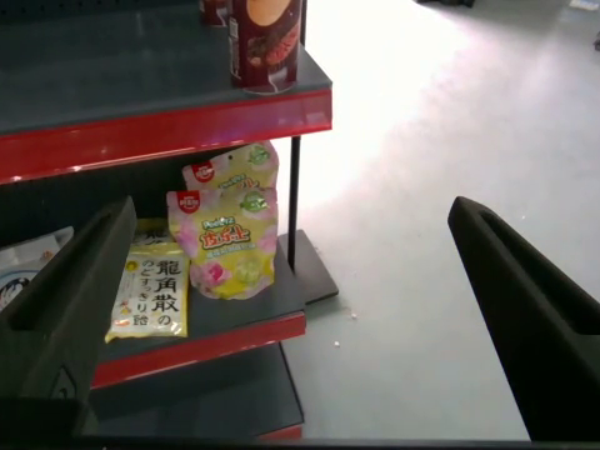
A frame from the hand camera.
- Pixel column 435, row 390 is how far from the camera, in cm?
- 127.0 cm.
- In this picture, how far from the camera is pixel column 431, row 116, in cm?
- 220.2 cm.
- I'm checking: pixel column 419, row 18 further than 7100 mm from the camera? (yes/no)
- No.
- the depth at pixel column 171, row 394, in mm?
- 994 mm.
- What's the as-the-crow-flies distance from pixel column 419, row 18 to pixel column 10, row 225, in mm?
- 3070 mm.
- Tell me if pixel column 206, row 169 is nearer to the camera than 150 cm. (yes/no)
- Yes.
